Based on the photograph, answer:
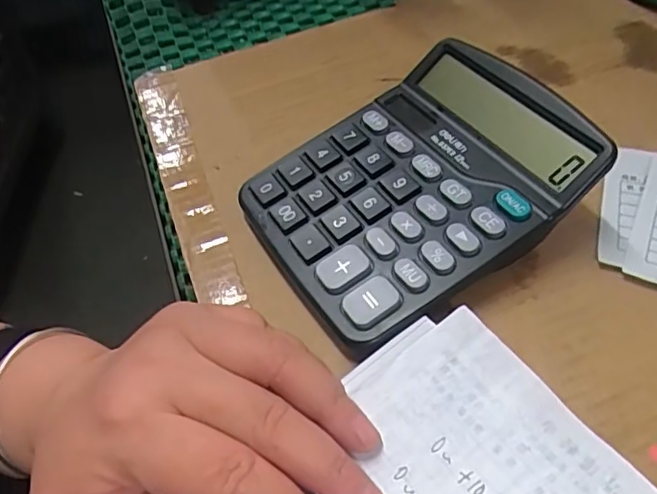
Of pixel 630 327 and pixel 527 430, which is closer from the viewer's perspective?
pixel 527 430

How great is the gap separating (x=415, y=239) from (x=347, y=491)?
4.34 inches

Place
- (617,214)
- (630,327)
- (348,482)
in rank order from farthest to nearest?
(617,214) > (630,327) > (348,482)

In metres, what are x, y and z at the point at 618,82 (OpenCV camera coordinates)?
(0.172, -0.098, 0.338)

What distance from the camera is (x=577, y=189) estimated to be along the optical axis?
245mm

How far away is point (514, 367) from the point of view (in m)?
0.213

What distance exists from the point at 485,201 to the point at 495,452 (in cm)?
10.8

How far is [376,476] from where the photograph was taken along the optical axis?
0.655 feet

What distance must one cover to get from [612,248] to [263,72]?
0.230m

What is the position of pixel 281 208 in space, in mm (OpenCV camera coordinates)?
(-23, -19, 275)

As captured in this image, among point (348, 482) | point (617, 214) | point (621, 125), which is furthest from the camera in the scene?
point (621, 125)

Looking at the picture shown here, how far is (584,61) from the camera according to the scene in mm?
354

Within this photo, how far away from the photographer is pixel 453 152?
0.902 feet

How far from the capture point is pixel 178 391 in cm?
18.6

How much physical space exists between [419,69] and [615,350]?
173 mm

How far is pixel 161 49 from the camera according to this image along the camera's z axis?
15.89 inches

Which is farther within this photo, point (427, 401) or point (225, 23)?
point (225, 23)

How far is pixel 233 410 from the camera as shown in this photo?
0.183 m

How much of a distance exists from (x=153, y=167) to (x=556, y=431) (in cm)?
25.5

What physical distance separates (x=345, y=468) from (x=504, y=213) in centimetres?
12.8

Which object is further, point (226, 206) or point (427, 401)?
point (226, 206)

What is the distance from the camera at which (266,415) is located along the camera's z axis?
0.184m

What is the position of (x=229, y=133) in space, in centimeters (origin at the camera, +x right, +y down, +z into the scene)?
(-5.9, -6.7, 33.7)
